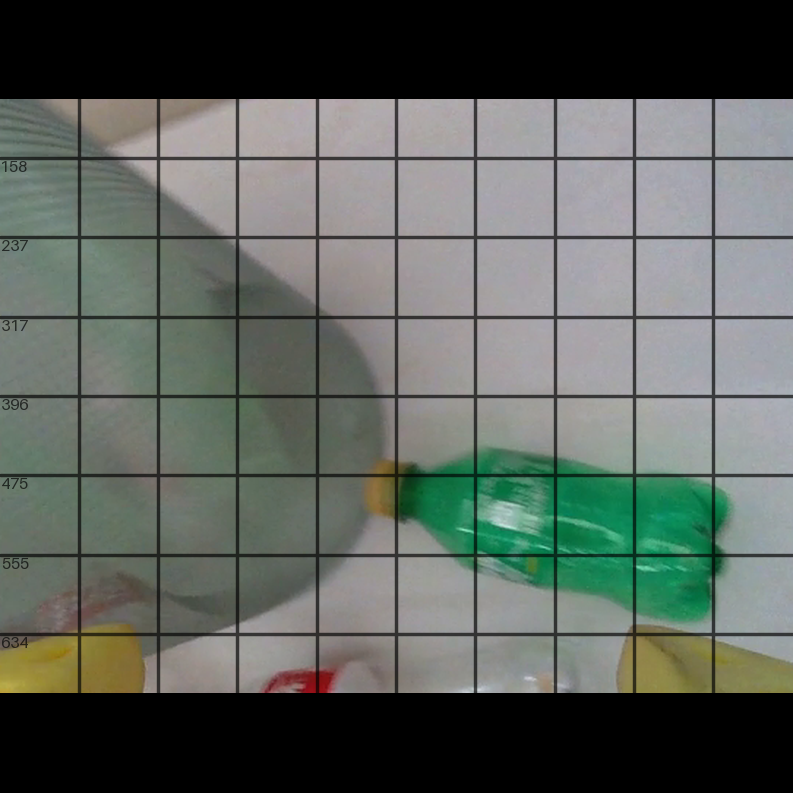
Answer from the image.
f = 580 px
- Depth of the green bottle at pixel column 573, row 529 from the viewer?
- approximately 23.9cm
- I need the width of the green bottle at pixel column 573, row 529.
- approximately 5.7cm
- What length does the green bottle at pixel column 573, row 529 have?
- approximately 15.8cm
